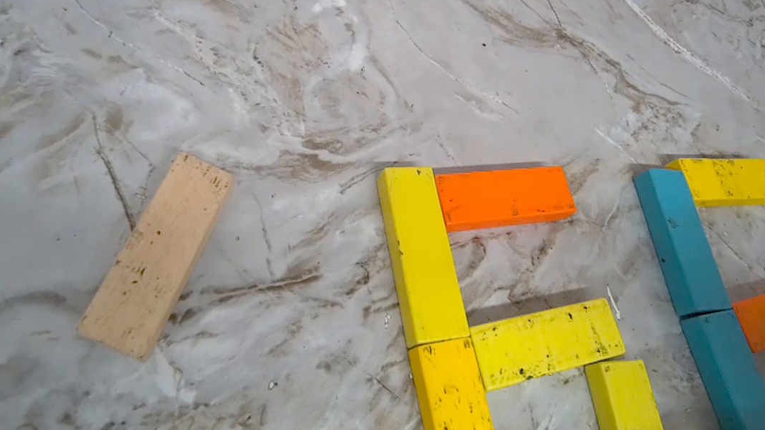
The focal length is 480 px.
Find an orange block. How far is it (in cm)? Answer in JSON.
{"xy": [503, 198], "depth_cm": 28.1}
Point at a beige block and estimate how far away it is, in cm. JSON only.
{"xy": [157, 257], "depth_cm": 21.5}
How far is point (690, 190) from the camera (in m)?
0.326
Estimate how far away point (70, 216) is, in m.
0.225
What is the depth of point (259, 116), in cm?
27.2
